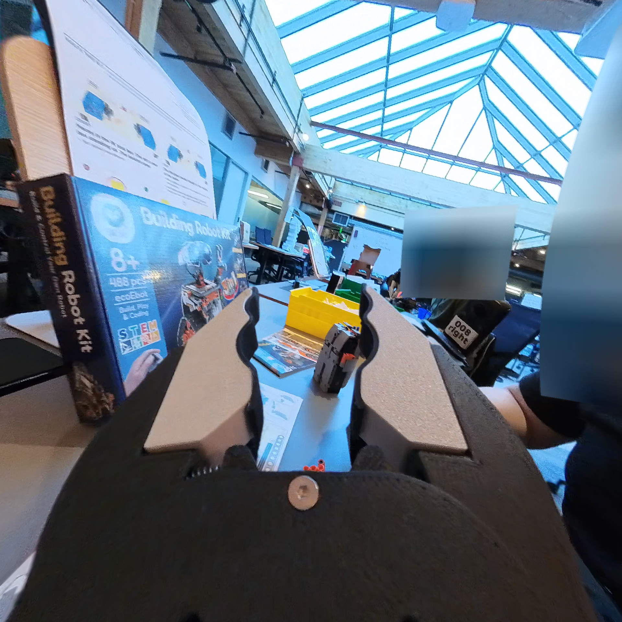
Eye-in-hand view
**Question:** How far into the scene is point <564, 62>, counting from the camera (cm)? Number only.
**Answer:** 430.2

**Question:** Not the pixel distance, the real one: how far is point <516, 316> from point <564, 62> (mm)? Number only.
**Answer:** 5956

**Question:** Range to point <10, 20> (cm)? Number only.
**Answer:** 275.4

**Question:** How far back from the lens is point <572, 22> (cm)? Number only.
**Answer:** 178.8

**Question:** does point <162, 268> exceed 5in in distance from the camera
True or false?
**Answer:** true

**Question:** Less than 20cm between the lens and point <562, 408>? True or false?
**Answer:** false

